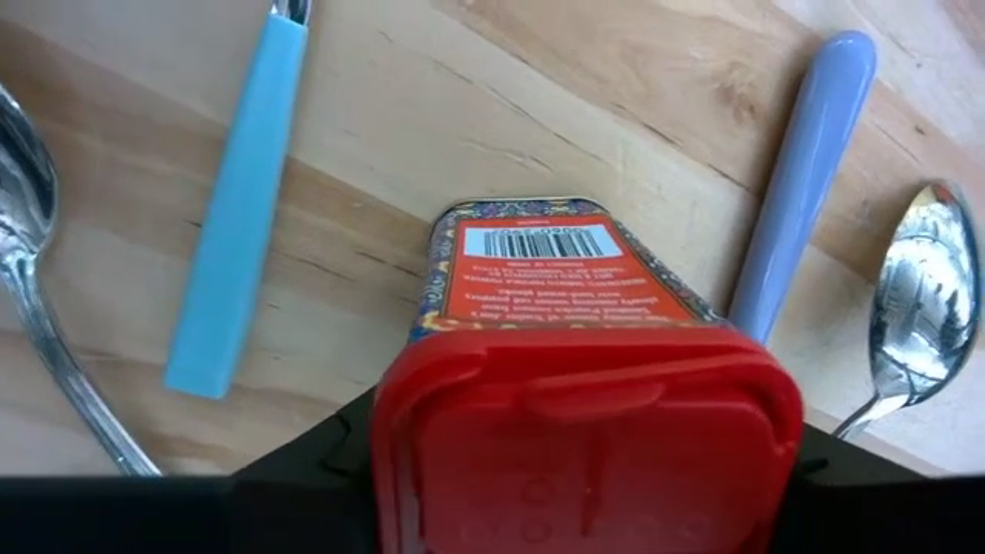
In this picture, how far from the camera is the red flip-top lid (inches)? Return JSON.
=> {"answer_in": 2.1}
